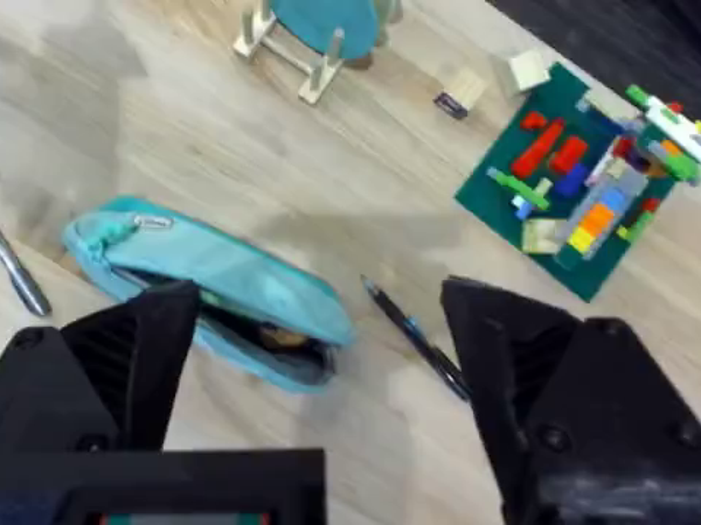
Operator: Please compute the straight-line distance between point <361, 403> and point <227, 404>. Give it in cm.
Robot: 11.8
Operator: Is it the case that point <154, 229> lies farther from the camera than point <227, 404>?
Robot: no
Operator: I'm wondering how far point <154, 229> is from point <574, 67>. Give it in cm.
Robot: 40.2
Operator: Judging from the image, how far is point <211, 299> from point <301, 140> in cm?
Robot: 16.0
